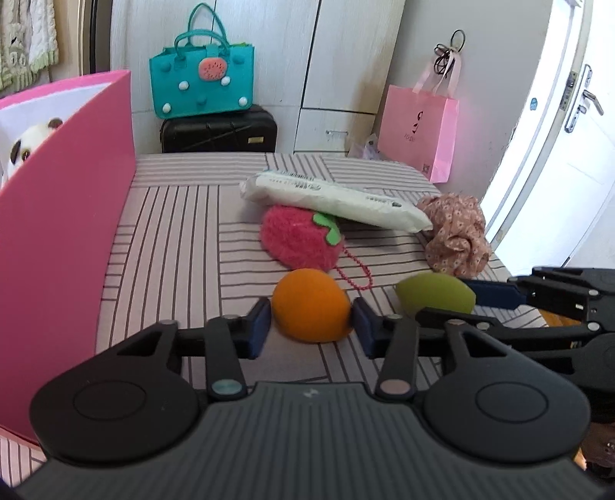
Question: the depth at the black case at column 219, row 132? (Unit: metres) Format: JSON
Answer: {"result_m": 0.72}

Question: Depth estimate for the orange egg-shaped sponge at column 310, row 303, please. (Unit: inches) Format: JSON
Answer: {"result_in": 5}

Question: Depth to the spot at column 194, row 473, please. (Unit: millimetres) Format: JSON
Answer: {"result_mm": 33}

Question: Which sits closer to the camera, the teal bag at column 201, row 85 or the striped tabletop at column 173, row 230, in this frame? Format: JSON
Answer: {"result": "striped tabletop"}

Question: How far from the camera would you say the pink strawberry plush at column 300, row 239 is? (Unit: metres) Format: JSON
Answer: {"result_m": 0.18}

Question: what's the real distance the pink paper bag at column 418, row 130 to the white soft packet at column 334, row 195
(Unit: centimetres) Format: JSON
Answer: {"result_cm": 73}

